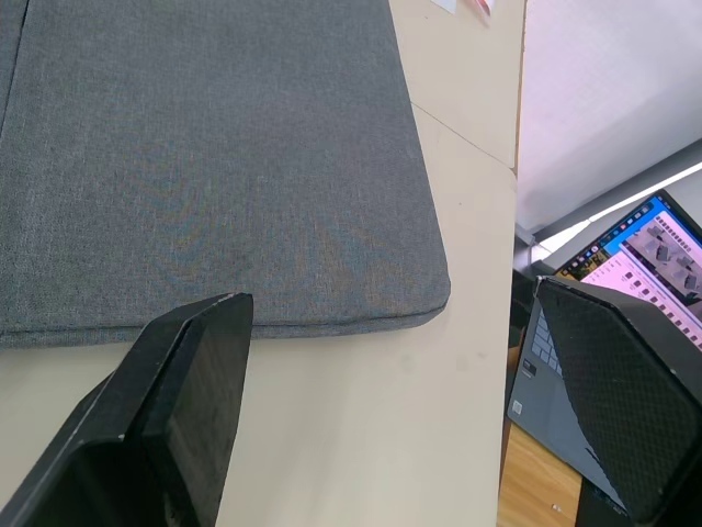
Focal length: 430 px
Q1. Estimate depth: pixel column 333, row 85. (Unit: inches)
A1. I'd estimate 9.6 in.

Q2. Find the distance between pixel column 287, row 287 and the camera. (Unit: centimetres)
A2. Its depth is about 17.9 cm.

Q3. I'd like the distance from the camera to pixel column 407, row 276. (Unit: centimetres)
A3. Estimated at 21.6 cm.

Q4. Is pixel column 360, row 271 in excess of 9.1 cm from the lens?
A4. yes

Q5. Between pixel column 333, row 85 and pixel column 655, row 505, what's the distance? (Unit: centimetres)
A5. ~23.1 cm

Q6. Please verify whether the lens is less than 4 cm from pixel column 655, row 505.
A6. no

